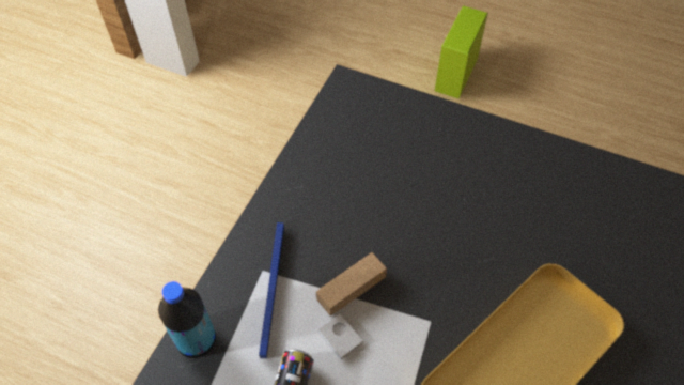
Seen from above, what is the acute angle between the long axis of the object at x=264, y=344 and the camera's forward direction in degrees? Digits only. 4
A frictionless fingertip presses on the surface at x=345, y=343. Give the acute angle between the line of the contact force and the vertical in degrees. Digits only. 1
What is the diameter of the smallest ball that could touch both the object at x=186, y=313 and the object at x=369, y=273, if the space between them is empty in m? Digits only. 0.185
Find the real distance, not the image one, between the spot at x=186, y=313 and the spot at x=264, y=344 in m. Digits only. 0.169
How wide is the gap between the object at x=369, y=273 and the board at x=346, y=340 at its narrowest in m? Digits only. 0.008
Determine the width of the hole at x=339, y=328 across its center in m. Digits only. 0.024
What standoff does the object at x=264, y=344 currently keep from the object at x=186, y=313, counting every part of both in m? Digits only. 0.080
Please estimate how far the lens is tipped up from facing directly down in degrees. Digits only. 34
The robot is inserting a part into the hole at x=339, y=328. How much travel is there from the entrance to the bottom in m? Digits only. 0.008
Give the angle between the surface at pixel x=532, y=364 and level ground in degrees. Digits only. 0
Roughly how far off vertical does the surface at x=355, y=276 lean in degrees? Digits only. 90
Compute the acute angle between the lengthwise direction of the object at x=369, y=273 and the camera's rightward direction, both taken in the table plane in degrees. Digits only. 38
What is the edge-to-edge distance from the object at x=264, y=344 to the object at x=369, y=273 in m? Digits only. 0.075
